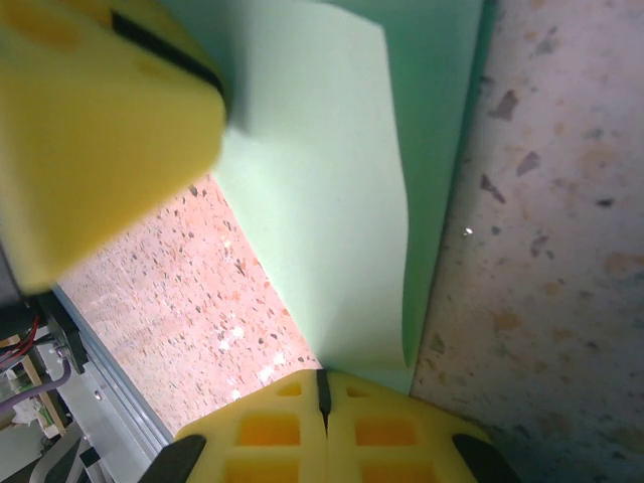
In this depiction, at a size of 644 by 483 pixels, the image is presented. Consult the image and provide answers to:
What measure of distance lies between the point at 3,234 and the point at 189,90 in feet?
0.107

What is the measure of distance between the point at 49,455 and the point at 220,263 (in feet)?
6.136

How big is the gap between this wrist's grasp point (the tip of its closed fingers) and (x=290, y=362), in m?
0.015

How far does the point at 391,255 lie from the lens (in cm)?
6.5

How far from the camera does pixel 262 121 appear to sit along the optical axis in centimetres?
7.2

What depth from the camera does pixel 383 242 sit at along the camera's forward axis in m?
0.064

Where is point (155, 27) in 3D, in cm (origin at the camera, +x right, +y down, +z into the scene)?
(-3.0, -3.9, 7.0)

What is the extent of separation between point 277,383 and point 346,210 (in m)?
0.040

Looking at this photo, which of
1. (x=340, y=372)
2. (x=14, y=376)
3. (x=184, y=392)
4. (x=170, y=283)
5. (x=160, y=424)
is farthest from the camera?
(x=14, y=376)

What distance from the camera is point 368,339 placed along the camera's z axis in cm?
7.7

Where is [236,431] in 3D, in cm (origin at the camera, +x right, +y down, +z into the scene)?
(-1.4, 3.1, 6.5)

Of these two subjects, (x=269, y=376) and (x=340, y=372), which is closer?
(x=340, y=372)

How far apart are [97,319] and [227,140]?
233 mm

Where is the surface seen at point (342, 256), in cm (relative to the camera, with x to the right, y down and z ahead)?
(0.3, 0.2, 7.2)

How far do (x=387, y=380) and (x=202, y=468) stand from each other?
0.039 m

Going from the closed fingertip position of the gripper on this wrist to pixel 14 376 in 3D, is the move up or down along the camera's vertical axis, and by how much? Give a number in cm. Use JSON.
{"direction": "down", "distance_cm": 66.7}

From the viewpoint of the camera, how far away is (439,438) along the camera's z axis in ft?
0.200

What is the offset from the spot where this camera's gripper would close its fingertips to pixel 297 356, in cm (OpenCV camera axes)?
(-0.8, -0.7, 0.7)

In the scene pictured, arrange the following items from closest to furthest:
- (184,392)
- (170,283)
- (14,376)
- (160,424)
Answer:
(170,283)
(184,392)
(160,424)
(14,376)

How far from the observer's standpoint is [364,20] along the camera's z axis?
52 millimetres

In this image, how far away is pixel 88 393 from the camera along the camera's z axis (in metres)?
0.414

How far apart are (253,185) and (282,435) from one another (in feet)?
0.159

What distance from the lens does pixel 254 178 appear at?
81 mm

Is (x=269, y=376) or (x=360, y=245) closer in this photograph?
(x=360, y=245)

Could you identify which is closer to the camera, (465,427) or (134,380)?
(465,427)

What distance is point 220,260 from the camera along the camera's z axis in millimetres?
108

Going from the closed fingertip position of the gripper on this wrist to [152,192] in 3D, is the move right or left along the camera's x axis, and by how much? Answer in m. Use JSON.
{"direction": "left", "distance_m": 0.029}
